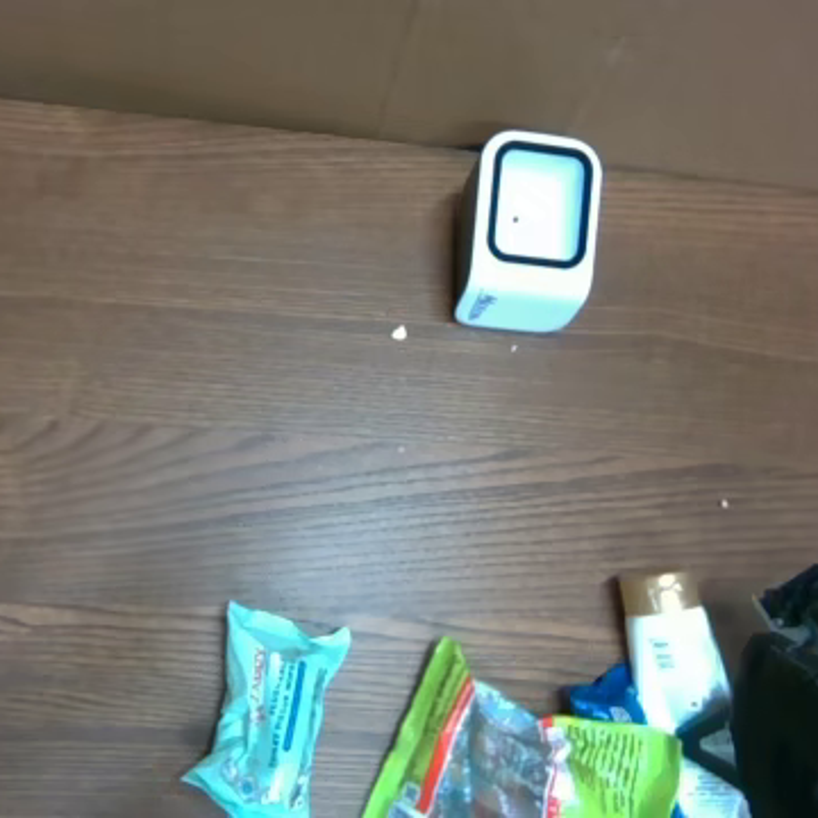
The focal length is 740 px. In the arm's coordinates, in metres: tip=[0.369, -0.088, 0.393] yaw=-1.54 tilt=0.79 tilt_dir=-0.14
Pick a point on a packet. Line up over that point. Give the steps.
Packet: at (255, 771)
Spot straight below the gripper: (229, 657)
Error right in the picture ≈ 0.018 m
Error up in the picture ≈ -0.062 m
Picture right, in the arm's axes = (cos(yaw), sin(yaw)) = (cos(-1.54), sin(-1.54)) = (0.031, -1.000)
Picture up, in the arm's axes = (-sin(yaw), cos(yaw)) = (1.000, 0.031)
Move = error right × picture right + error up × picture up = 0.018 × (0.031, -1.000) + (-0.062) × (1.000, 0.031) = (-0.061, -0.020) m
Target = tip + move = (0.369, -0.088) + (-0.061, -0.020) = (0.308, -0.108) m
Length of the move = √((-0.061)² + (-0.020)²) = 0.064 m
Lined up before the move (within 0.02 m)? 0.064 ≥ 0.02, so no
